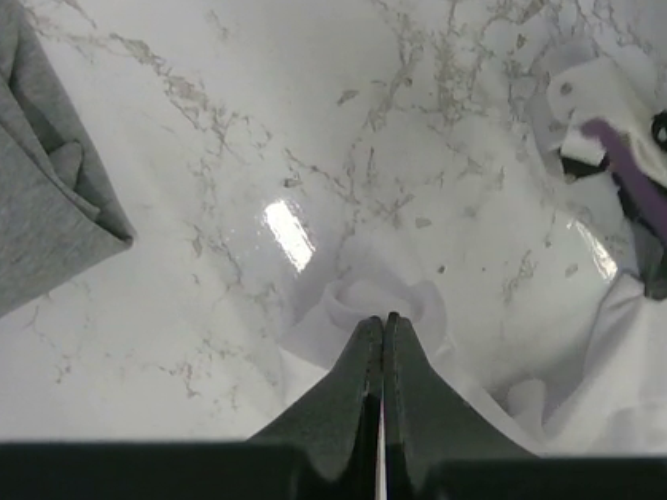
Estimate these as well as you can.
1. Would pixel (612, 225) be more than 10 inches from the camera in this shot? Return a boolean.
true
2. Would pixel (156, 346) be more than 9 inches from the camera in this shot? Return a boolean.
true
3. Would pixel (416, 21) be more than 6.1 inches from the camera in this shot? Return a boolean.
true
4. Would pixel (430, 27) be more than 6 inches from the camera in this shot? Return a boolean.
true
5. Would pixel (234, 169) be more than 10 inches from the camera in this shot? Return a boolean.
true
6. Would pixel (632, 225) be more than 8 inches from the camera in this shot? Return a boolean.
true
7. Between pixel (185, 290) and pixel (612, 225), how far is it? A rough figure will do.
As the crow flies, pixel (612, 225) to pixel (185, 290) is 11 inches.
8. What's the spatial distance between pixel (234, 169) and pixel (416, 21)? A rough figure will do.
The direct distance between pixel (234, 169) and pixel (416, 21) works out to 6 inches.
